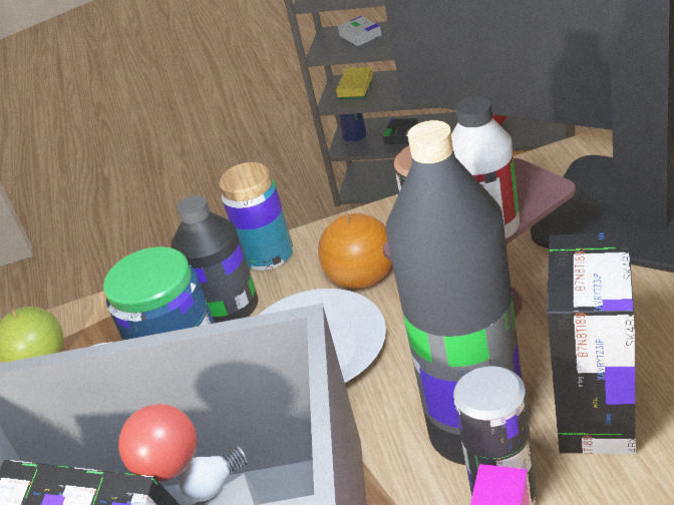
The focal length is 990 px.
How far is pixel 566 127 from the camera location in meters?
2.406

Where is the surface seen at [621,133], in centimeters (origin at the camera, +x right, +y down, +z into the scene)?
(28.2, -11.8, 97.1)

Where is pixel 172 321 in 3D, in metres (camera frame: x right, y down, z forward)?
(-0.152, 0.063, 0.915)

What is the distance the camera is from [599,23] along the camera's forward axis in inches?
36.91

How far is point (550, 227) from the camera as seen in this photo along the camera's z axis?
1056mm

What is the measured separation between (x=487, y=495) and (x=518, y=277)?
35.3 centimetres

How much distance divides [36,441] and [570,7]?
2.064ft

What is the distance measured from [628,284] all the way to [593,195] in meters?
0.360

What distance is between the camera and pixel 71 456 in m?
0.859

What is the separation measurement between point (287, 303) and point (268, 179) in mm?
134

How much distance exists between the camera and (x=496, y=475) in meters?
0.722

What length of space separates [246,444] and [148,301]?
6.19 inches

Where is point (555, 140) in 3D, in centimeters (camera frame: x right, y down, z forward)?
(54.9, -28.1, 246.6)

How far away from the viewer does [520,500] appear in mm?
701

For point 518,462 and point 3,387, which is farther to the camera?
point 3,387

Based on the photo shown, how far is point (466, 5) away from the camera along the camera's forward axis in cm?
100.2

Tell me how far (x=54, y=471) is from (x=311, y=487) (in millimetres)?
226

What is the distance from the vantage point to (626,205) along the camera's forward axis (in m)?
1.023

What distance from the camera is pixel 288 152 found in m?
2.961
